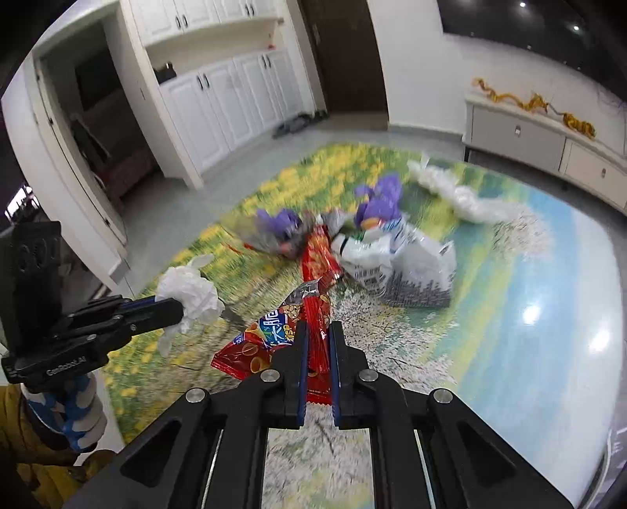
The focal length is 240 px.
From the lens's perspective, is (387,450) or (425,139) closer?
(387,450)

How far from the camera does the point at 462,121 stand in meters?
1.212

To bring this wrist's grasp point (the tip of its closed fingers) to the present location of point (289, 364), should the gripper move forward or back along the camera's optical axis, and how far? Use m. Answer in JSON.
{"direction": "back", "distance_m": 0.046}

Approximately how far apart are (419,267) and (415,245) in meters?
0.017

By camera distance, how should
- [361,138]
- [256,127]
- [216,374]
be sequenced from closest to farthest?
[216,374] → [361,138] → [256,127]

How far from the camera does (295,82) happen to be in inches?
82.53

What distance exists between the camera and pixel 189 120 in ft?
4.743

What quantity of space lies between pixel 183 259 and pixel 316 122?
2.463m

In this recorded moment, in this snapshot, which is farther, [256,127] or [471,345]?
[256,127]

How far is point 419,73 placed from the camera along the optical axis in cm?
113.8

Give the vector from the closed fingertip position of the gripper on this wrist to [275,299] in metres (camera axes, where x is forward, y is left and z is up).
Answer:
(0.102, 0.042, 0.005)

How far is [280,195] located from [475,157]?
1.448 m

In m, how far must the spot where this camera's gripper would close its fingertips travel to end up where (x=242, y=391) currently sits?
0.067

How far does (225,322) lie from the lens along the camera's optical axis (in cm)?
22.6

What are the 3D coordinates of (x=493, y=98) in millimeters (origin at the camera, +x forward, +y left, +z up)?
(849, -1007, 970)

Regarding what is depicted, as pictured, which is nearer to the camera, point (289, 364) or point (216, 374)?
point (289, 364)

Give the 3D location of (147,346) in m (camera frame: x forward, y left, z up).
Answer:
(0.226, 0.203, -0.094)

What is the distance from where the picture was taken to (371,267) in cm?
18.4

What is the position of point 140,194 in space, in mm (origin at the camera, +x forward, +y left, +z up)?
(2386, 2262, 926)

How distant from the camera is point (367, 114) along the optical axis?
6.991ft

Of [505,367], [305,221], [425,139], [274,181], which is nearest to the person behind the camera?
[505,367]

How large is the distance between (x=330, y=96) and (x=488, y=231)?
9.186 ft

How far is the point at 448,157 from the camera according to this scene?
124.7 cm

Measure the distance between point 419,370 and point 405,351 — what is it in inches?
0.75

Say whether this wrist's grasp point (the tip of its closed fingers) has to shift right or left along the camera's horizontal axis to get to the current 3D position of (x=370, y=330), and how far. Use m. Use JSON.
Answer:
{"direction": "right", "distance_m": 0.041}

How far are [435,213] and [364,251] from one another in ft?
0.444

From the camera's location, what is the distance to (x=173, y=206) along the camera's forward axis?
1704 millimetres
